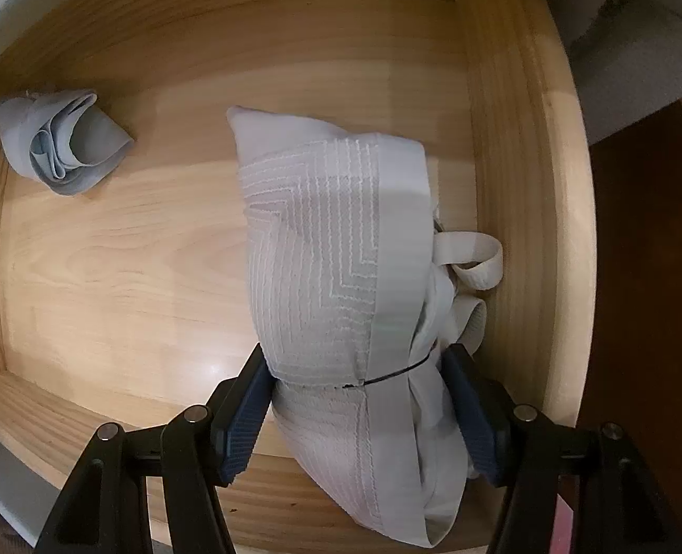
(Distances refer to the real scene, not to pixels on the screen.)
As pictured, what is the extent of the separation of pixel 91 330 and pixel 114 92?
16.1cm

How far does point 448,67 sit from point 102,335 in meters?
0.261

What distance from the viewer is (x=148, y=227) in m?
0.157

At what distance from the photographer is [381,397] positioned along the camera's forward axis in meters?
0.090

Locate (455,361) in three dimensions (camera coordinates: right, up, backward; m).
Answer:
(0.037, -0.028, -0.099)

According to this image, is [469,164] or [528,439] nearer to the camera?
[528,439]

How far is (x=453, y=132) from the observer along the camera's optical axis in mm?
145

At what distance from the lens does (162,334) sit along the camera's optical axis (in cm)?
16.1

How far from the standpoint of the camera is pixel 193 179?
0.154 m

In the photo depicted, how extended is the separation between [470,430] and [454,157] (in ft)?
0.409

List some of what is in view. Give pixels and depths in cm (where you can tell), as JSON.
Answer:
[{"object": "loose straps", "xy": [471, 263]}, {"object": "open wooden drawer", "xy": [99, 246], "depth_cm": 15.9}]

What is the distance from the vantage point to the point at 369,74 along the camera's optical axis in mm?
145

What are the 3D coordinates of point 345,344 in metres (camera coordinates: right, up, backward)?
(0.001, -0.018, -0.088)

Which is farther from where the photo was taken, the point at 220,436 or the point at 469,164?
the point at 469,164

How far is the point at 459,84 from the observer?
5.61 inches

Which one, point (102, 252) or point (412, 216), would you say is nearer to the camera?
point (412, 216)

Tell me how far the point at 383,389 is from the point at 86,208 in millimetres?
206

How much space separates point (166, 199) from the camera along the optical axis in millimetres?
156
